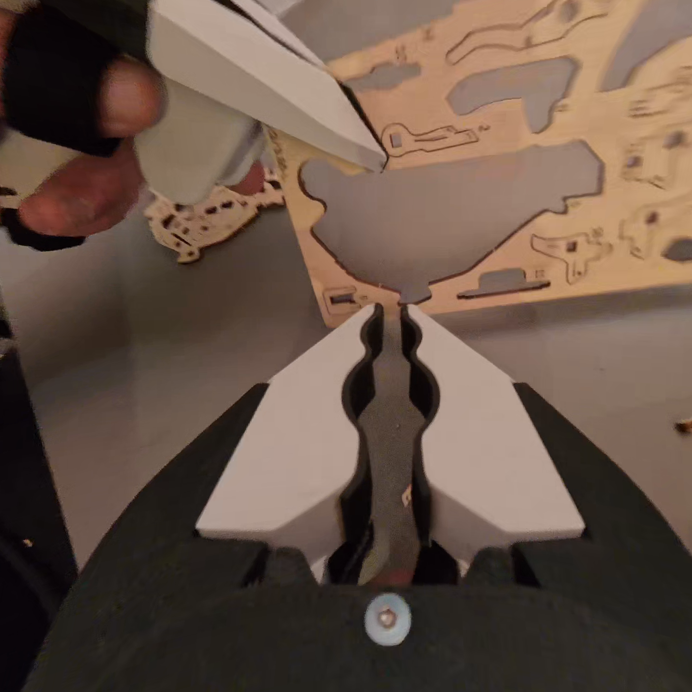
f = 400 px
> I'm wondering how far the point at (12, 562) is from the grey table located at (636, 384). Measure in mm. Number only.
312
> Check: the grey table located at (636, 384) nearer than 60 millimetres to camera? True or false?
false
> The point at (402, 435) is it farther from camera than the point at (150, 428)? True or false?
false
